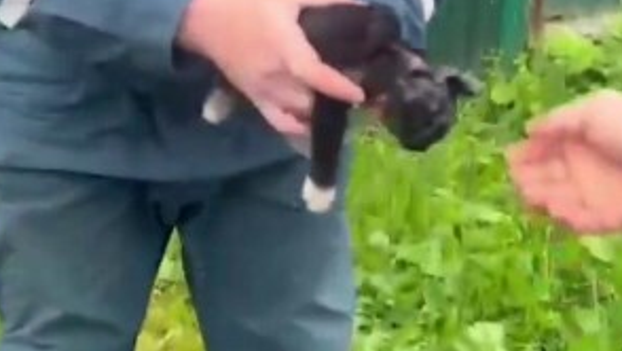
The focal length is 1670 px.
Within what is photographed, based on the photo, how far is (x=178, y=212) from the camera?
2.26 metres

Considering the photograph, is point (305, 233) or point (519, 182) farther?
point (305, 233)

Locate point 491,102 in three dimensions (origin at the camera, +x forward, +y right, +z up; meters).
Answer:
(3.97, 0.43, 0.17)

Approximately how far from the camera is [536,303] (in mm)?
3244

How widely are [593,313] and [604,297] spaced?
110 mm

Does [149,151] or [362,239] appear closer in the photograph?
[149,151]

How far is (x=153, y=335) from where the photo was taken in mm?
3228

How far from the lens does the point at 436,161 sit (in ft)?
12.1

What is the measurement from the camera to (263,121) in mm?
2137

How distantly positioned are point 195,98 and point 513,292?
130 centimetres

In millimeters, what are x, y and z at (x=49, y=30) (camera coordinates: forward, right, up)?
(1969, -310, 172)

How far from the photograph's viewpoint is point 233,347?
7.77 ft

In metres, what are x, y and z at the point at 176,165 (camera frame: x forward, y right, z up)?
(2.15, -0.17, 0.01)

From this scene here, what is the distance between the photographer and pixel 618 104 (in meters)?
1.81

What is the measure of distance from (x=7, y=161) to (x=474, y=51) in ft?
6.95

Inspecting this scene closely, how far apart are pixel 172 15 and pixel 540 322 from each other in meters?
1.53

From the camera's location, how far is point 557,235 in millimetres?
3456

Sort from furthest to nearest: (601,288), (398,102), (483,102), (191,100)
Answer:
(483,102) → (601,288) → (191,100) → (398,102)

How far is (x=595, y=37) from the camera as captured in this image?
14.4ft

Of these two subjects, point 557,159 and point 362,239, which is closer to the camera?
point 557,159

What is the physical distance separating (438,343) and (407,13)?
3.53ft

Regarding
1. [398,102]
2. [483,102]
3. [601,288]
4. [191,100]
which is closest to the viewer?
[398,102]

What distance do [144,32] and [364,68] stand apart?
25 cm
